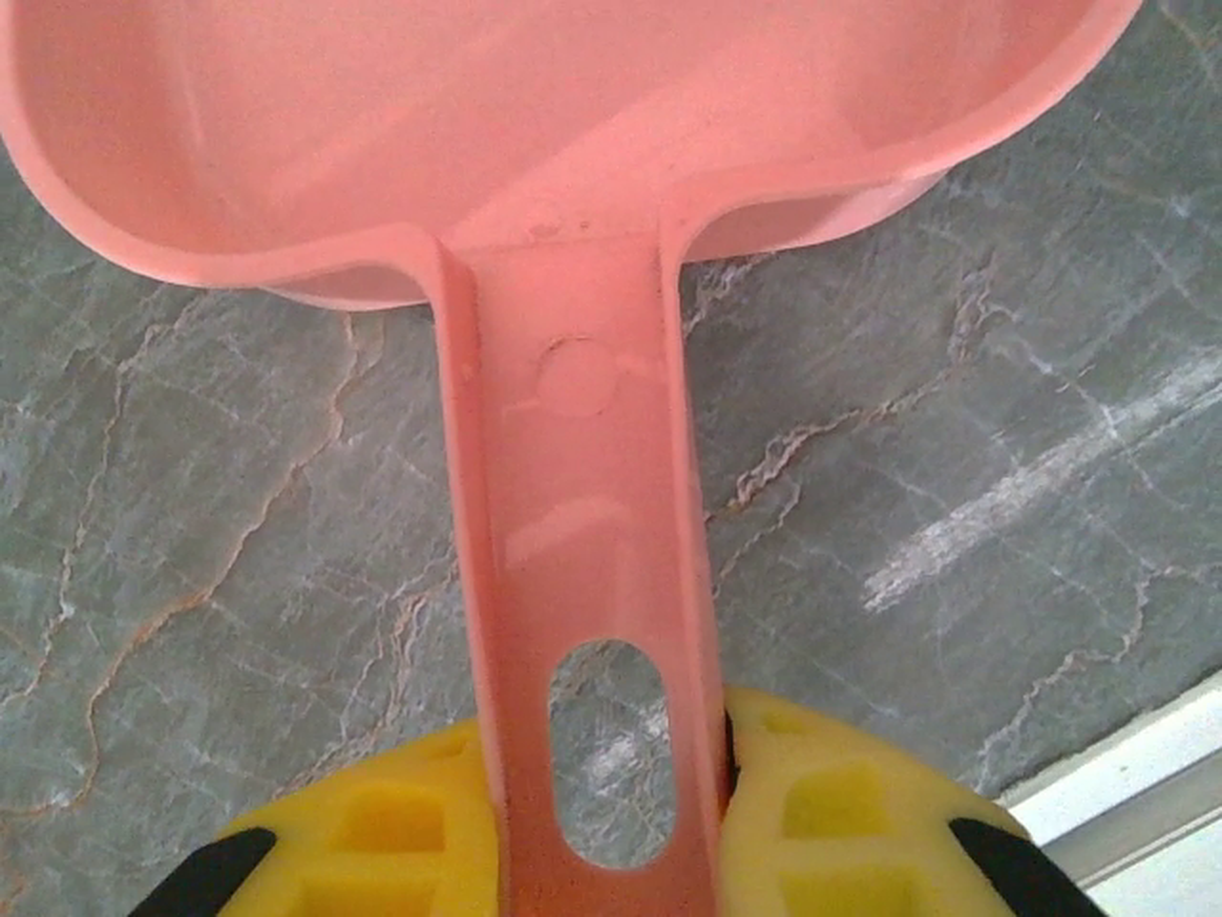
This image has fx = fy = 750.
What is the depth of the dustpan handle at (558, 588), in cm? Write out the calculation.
Actual span ≈ 2.5 cm
Opposite edges: (467, 598), (704, 573)
Span in pixels = √((704 − 467)² + (598 − 573)²) = 238 px
Depth = focal length × actual span / span in pixels = 750 × 2.5 / 238 = 7.9 cm
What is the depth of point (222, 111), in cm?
12.0
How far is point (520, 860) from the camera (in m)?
0.076
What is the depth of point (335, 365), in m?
0.131
